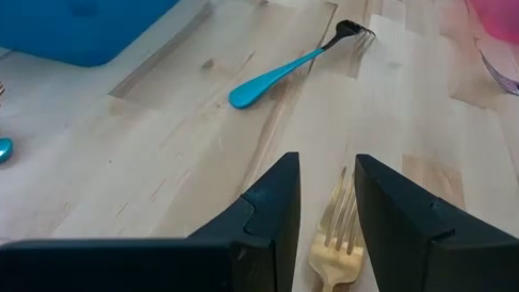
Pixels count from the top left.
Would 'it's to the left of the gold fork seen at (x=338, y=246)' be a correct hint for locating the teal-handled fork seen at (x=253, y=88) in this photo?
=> yes
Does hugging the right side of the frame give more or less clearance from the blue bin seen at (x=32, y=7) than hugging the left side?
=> more
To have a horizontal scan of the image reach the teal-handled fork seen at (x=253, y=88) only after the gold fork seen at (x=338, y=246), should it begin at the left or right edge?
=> right
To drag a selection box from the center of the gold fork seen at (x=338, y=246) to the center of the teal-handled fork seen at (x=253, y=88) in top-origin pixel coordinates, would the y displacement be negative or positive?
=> negative
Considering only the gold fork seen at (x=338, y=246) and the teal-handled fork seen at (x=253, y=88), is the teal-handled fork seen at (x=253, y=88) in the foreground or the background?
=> the background
